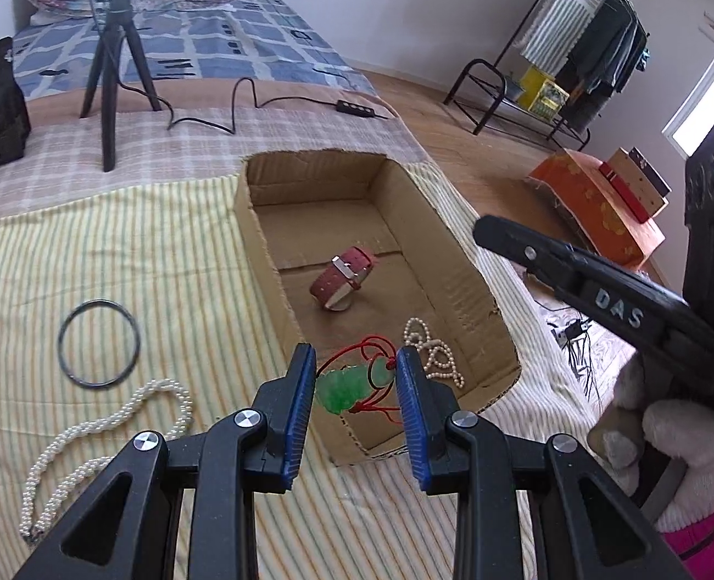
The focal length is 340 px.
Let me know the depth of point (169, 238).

Depth: 26.0 cm.

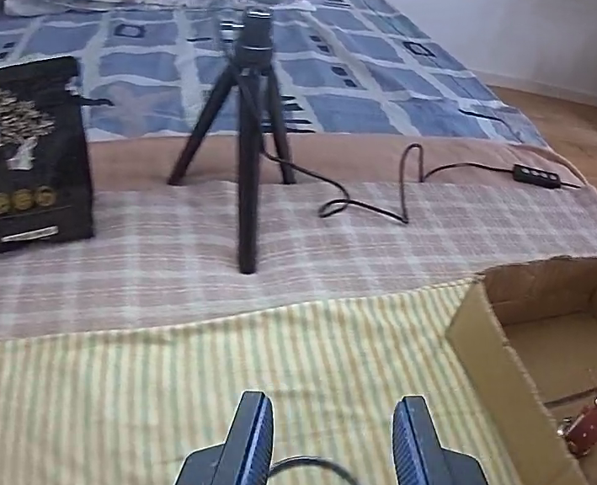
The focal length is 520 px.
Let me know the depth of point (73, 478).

Depth: 25.5 cm.

